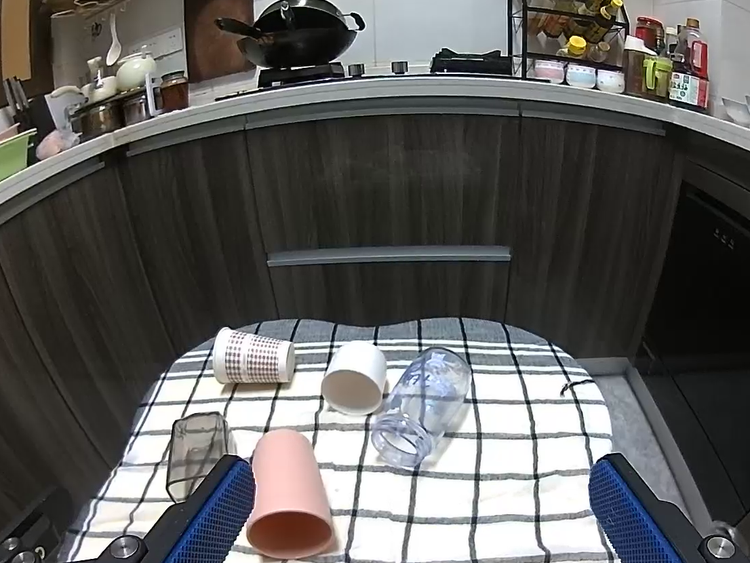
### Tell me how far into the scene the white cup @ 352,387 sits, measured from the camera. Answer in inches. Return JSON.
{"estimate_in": 18}

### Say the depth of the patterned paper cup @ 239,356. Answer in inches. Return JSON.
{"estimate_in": 19}

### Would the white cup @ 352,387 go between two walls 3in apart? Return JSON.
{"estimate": true}

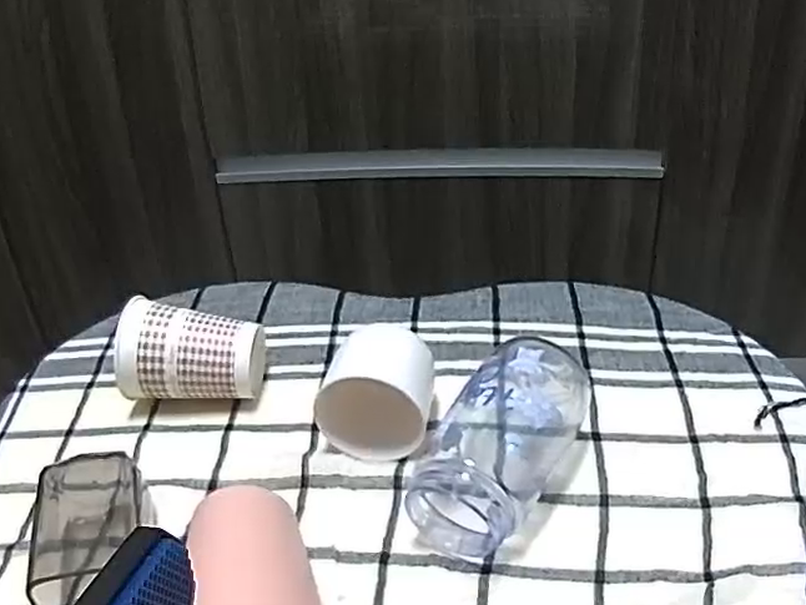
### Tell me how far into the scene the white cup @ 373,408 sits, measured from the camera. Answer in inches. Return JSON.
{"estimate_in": 17}

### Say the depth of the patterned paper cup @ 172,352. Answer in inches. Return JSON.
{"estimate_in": 19}

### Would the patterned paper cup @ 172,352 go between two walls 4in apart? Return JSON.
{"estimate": true}

